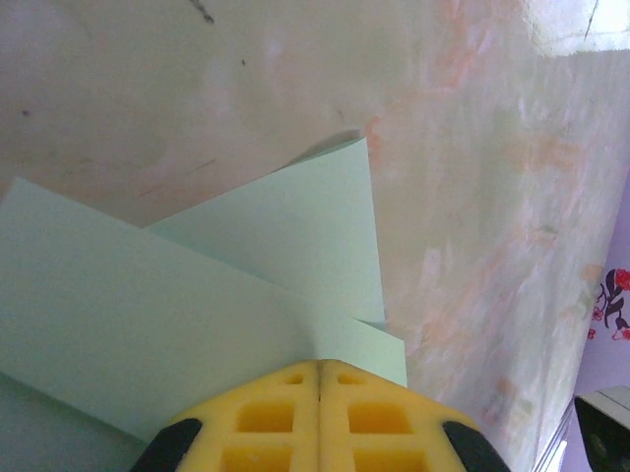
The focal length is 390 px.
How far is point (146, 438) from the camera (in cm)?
6.4
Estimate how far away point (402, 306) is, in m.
0.123
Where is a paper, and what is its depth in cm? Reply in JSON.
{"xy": [130, 326], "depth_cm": 5.9}
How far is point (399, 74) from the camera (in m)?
0.097
